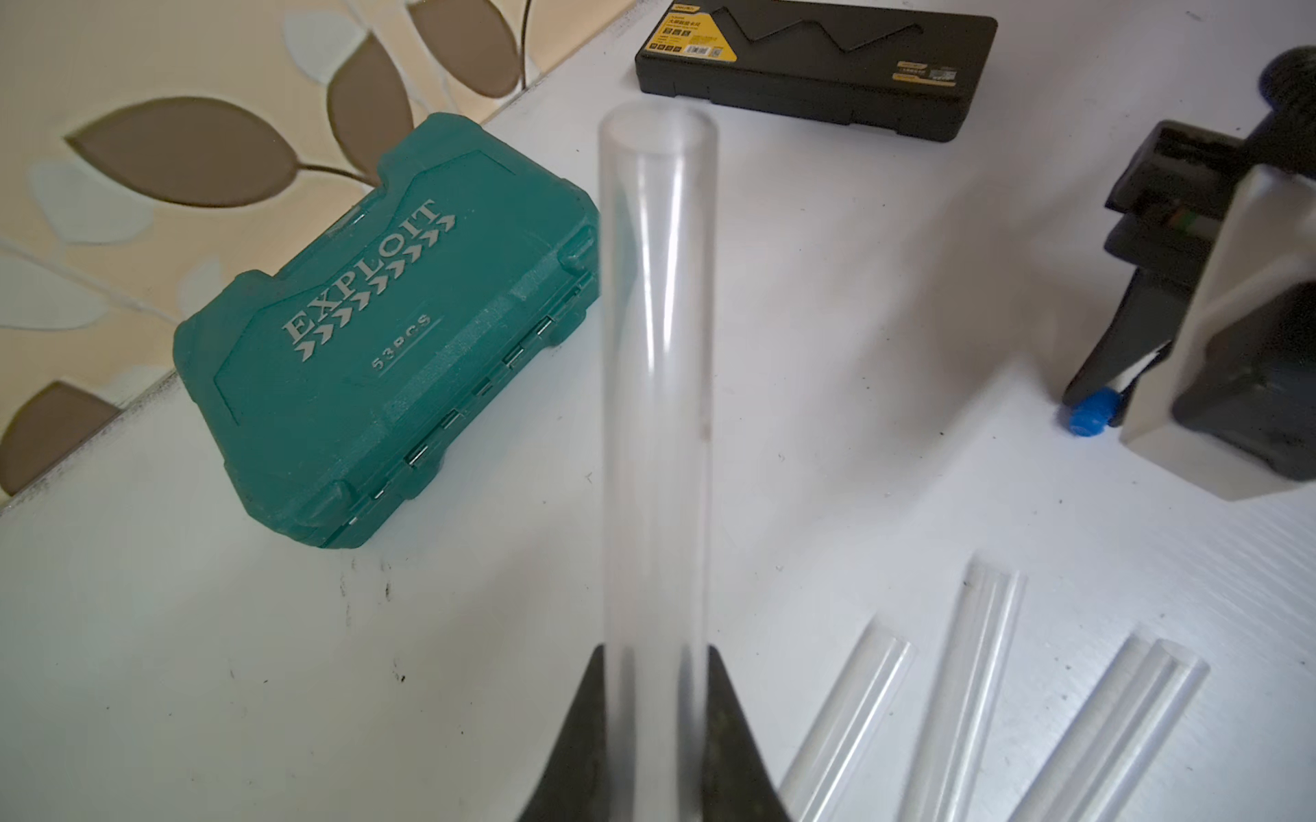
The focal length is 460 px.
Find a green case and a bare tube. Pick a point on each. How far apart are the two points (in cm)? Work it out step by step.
Green case: at (340, 364), depth ≈ 25.3 cm
Bare tube: at (1103, 755), depth ≈ 17.6 cm
Difference across the image ≈ 37.6 cm
Depth difference = 25.3 - 17.6 = 7.7 cm
Total distance = √(difference across the image² + depth difference²) = √(37.6² + 7.7²) = 38.4 cm
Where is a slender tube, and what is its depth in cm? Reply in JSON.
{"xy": [879, 660], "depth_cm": 20.0}
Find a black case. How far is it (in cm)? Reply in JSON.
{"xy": [838, 64], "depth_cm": 31.9}
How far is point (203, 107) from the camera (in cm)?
30.9
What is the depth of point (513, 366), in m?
0.27
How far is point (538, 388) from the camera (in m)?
0.29
